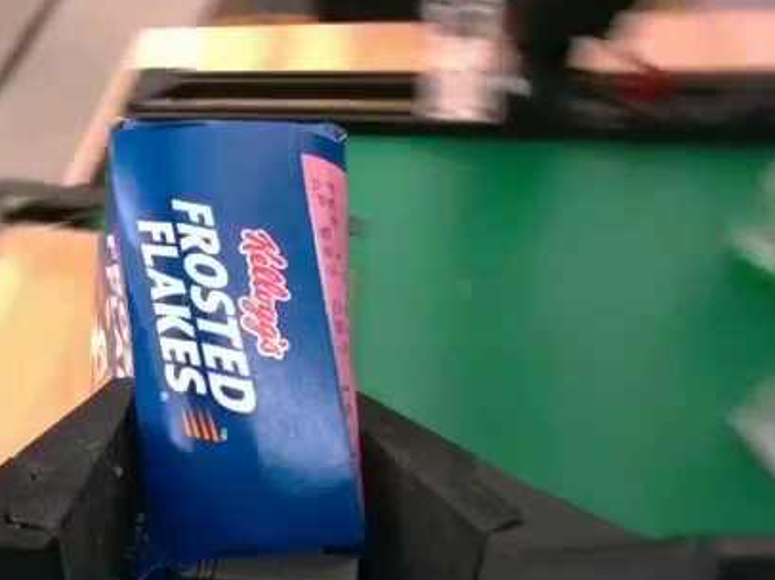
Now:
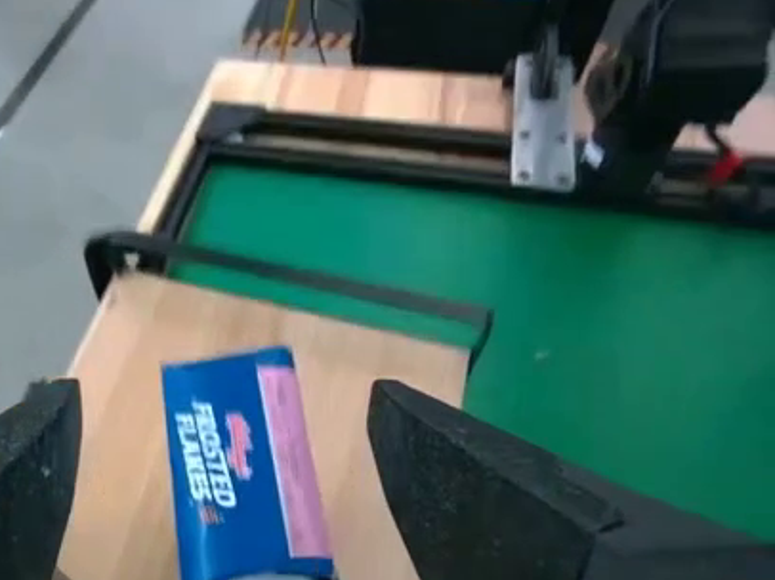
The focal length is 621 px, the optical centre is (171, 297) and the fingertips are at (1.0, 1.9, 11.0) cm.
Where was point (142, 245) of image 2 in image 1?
[45, 193]
